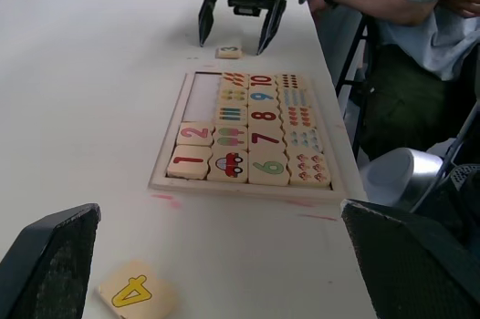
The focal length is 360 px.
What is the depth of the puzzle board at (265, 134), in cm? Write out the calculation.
Actual span ~ 12.9 cm
Opposite edges: (167, 128), (329, 138)
Span in the image = sqrt((329 - 167)**2 + (138 - 128)**2) = 162 px
Distance = focal length * actual span / span in the image = 360 * 12.9 / 162 = 28.7 cm
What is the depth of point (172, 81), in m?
0.383
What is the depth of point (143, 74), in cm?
40.0
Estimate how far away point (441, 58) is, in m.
1.020
